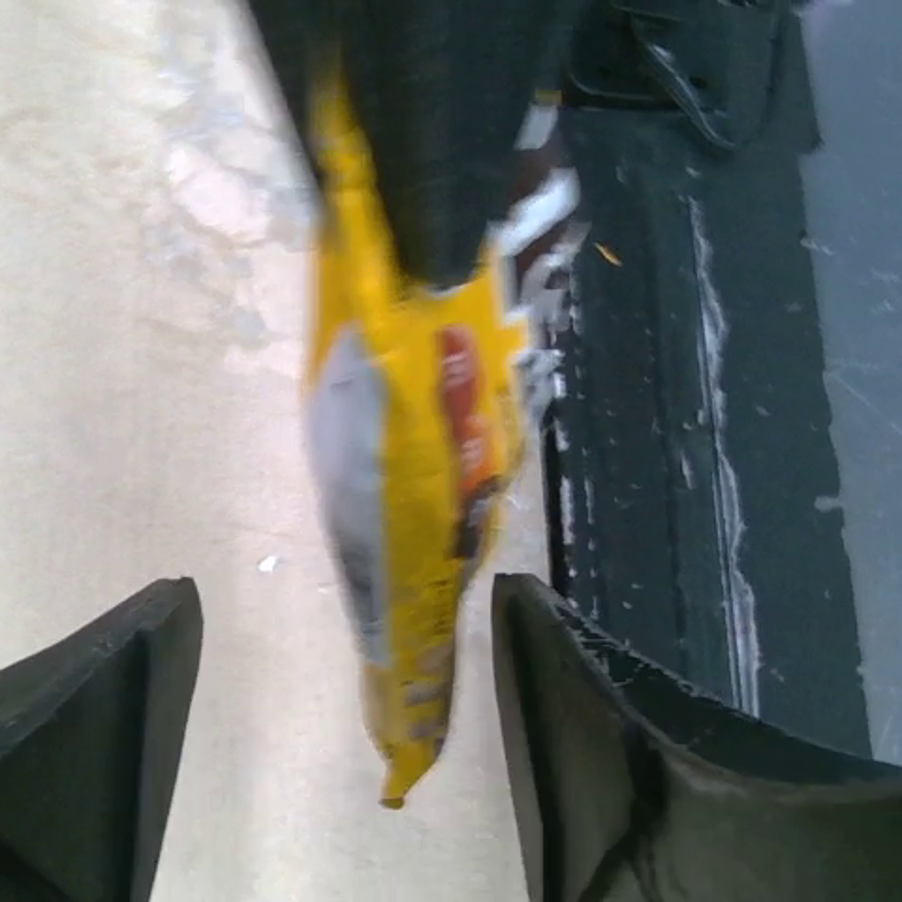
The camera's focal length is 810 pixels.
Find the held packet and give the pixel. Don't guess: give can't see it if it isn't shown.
(410,453)
